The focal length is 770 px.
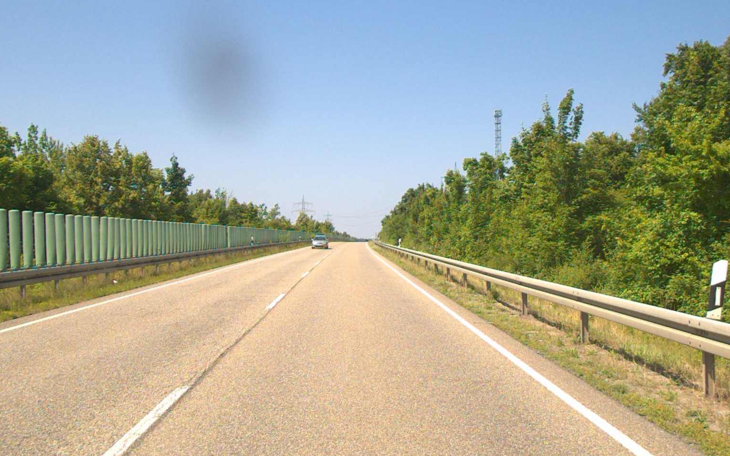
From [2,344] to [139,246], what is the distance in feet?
51.9

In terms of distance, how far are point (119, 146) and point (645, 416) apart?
44.2 metres

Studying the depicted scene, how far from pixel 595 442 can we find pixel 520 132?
3218 cm

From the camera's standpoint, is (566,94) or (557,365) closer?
(557,365)

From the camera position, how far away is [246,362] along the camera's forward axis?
30.3 ft

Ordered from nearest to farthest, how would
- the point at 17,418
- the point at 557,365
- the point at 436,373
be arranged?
the point at 17,418 < the point at 436,373 < the point at 557,365

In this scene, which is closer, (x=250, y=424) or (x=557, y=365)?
(x=250, y=424)

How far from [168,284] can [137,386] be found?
15.6m

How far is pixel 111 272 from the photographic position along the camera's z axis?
75.3 ft

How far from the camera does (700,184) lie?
17334mm

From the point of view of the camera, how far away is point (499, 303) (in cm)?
1859

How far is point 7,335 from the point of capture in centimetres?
1138

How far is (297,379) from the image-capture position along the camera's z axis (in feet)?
27.0

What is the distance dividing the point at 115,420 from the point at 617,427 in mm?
4138

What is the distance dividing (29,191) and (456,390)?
26.6 m

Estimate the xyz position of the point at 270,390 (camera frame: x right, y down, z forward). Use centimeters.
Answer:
(-93, 151, 753)

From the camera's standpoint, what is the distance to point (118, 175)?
46063mm

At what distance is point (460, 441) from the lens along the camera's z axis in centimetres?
582

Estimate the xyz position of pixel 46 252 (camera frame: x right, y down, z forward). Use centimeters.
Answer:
(-746, 54, 1804)

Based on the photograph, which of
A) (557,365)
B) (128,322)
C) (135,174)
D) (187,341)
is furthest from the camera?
(135,174)

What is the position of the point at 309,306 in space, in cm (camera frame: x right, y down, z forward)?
(-119, 160, 1649)

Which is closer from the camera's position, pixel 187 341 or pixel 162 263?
pixel 187 341

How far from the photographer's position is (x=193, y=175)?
55335 millimetres
